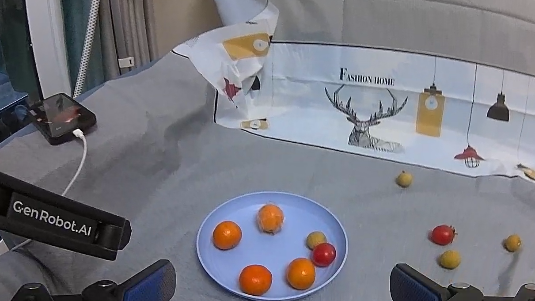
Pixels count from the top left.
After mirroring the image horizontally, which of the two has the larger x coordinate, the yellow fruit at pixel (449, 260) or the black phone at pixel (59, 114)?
The black phone.
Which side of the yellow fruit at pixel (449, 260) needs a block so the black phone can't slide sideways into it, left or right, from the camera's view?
Left.
